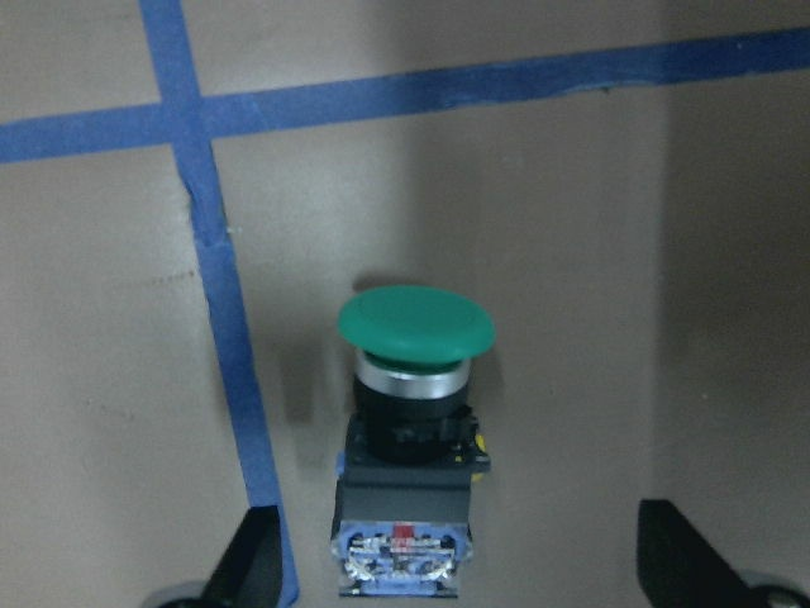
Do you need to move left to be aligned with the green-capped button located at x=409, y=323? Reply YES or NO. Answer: YES.
